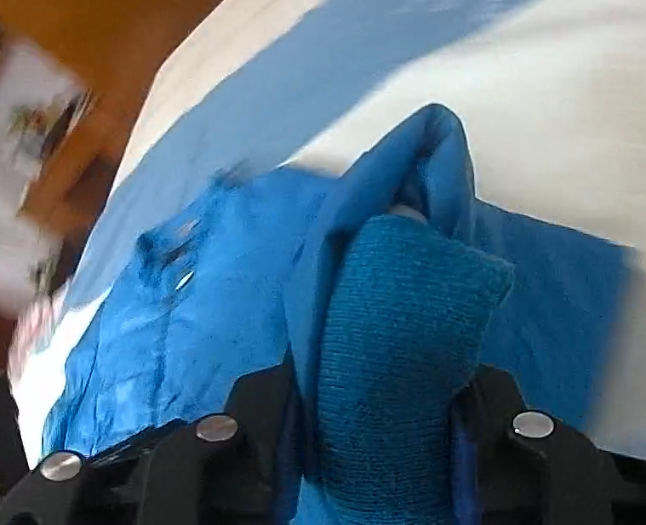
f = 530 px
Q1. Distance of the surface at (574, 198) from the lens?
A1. Approx. 0.25 meters.

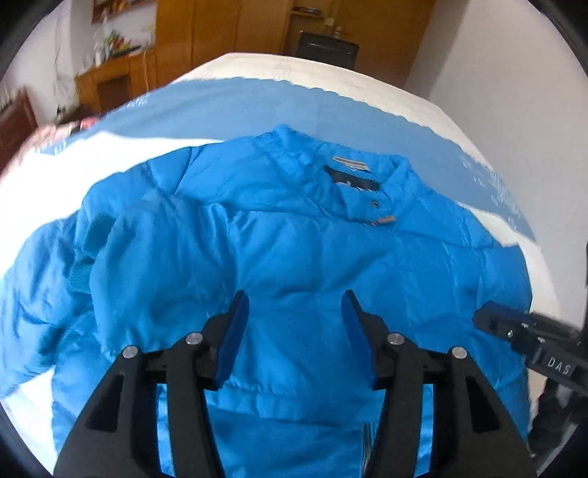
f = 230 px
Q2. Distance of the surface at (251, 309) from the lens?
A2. Approx. 0.13 meters.

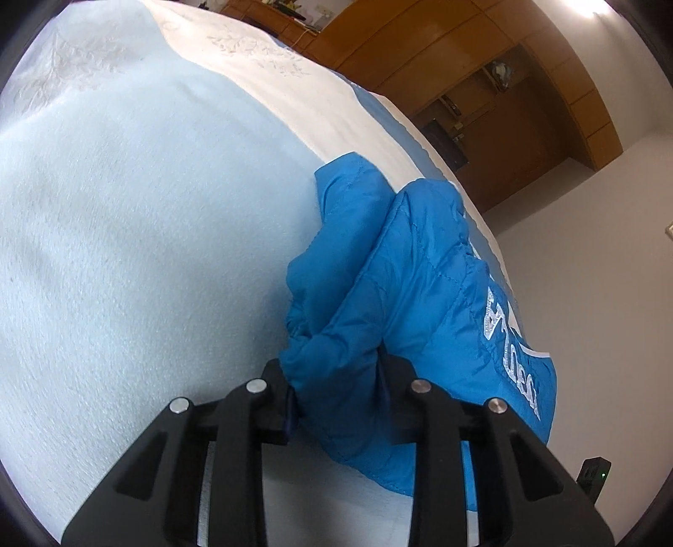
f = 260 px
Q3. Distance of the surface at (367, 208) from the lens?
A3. Approx. 0.13 meters.

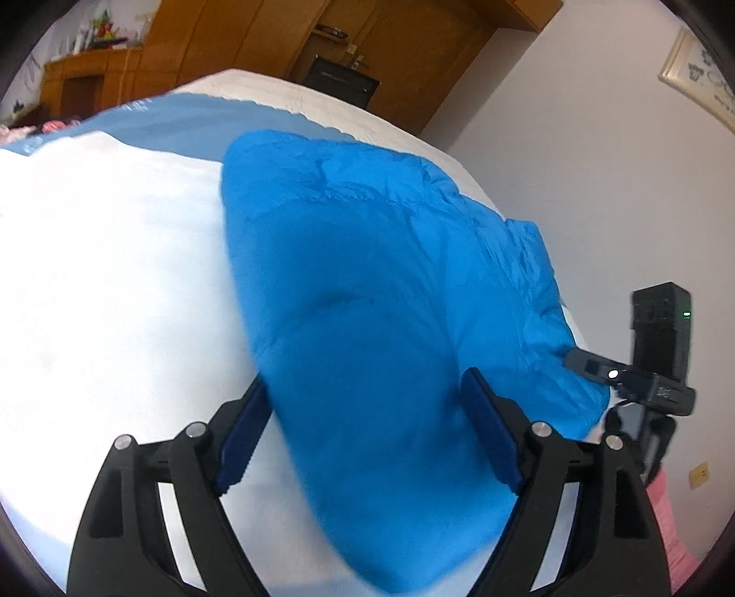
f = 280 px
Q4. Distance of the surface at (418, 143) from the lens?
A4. Approx. 0.89 meters.

